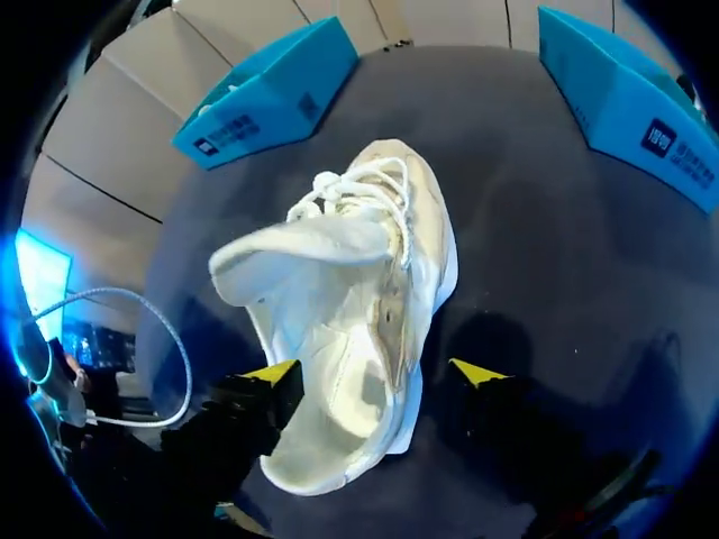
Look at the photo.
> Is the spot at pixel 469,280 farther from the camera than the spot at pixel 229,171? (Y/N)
N
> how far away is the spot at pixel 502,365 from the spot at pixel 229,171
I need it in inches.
Around 22.0 inches
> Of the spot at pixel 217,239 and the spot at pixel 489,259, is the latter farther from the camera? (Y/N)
N
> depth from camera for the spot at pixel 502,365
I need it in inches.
Around 6.6 inches
